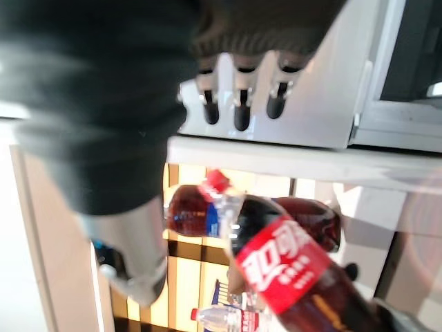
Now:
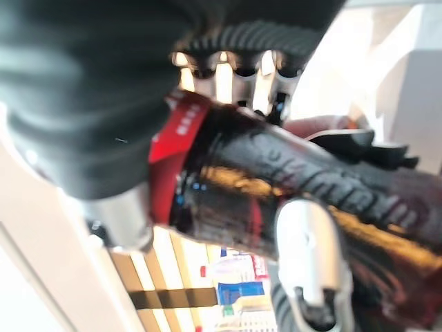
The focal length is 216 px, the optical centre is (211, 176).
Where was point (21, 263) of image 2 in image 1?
[37, 268]
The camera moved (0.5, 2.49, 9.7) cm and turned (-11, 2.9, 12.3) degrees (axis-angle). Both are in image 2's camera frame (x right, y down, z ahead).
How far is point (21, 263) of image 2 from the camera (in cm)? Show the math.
Same point in image 1: (37, 268)
Lens distortion: small
With the camera's turn undone = (37, 268) rotated by (11, -2.9, -12.3) degrees = (51, 259)
Shift in x = 51 - 21 = 30 px
Pixels from centre = 51 - 211 = -160 px
Depth = (focal length · move right - pixels from centre · move ahead) / shift = (216 · 0.5 - (-160) · 9.7) / 30 = (108 - (-1552)) / 30 = 1660 / 30 = 55.3 cm
